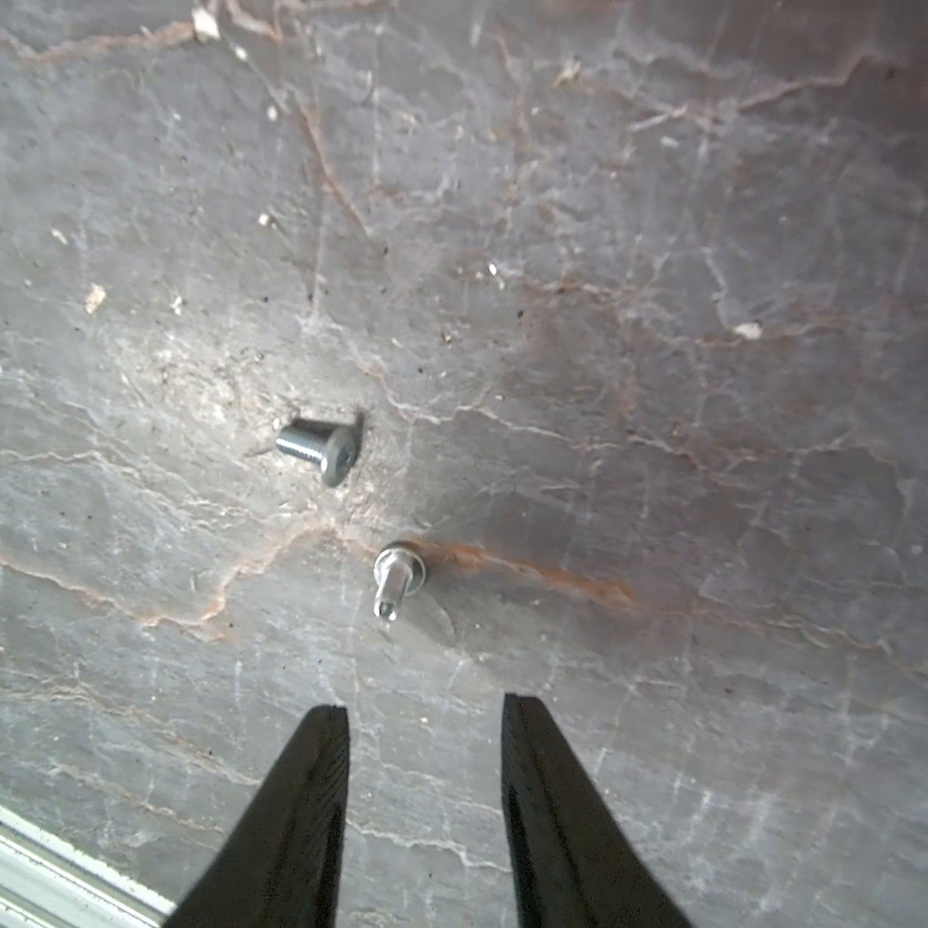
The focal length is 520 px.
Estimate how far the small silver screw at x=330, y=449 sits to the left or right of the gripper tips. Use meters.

0.020 m to the left

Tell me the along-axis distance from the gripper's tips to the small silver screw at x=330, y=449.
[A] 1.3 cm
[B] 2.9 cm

B

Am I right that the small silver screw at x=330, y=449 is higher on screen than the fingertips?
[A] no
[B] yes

B

